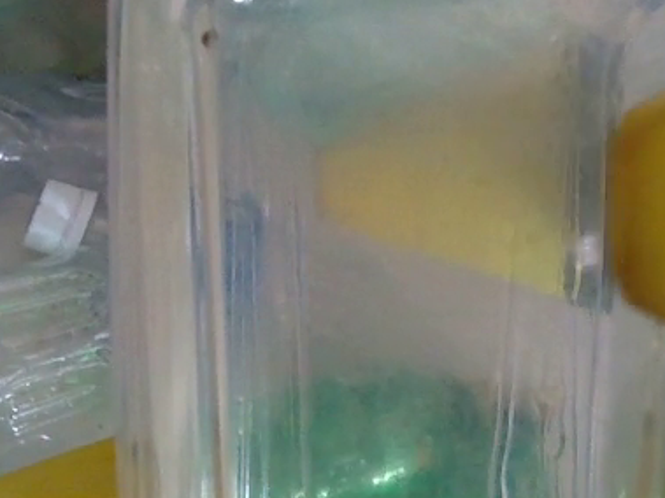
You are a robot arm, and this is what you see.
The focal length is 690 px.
1. The surface at <104, 90> from the surface at <93, 463>, distance (centimetres)?
27.7 cm
2. which is deeper the surface at <65, 149> or the surface at <78, 297>
The surface at <65, 149>
3. Measure the straight-line distance from the surface at <30, 402> to the surface at <69, 391>. Measure in centimetres.
1.4 cm
4. From the camera's viewpoint, is the surface at <69, 391> closer in than the surface at <93, 463>? Return a boolean.
False
5. What is the direct line distance between the surface at <78, 297> and the surface at <65, 149> (centimetres)?
8.3 cm
6. Tell me the distance between the camera and the surface at <50, 323>. Measure in centimetres.
25.2 cm
7. Depth estimate for the surface at <30, 402>, please. Measure in centimetres.
24.7 cm
8. Please report the distance between the lens and the surface at <104, 90>. Measure in centimetres.
32.7 cm
